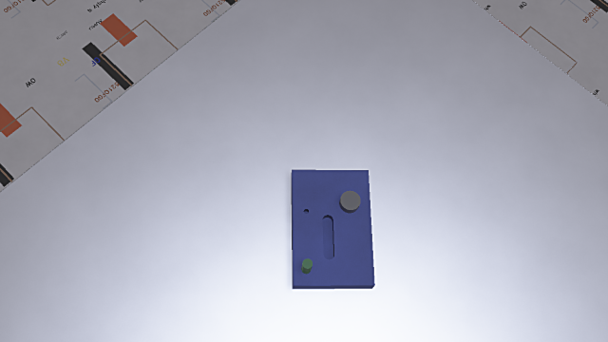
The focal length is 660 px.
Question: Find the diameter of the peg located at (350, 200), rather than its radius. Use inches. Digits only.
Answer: 0.7

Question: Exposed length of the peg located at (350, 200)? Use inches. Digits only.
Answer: 0.4

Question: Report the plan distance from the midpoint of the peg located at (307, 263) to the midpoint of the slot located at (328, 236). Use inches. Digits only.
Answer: 1.4

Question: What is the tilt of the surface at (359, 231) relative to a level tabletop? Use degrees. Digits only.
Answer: 0

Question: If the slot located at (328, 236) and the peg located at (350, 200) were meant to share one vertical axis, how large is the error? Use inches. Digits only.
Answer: 1.4

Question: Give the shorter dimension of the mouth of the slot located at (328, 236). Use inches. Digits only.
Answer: 0.4

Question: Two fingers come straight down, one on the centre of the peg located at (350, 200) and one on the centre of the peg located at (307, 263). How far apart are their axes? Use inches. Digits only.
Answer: 2.8

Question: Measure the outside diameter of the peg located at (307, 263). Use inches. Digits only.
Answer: 0.3

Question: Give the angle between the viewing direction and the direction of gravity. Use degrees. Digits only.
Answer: 22

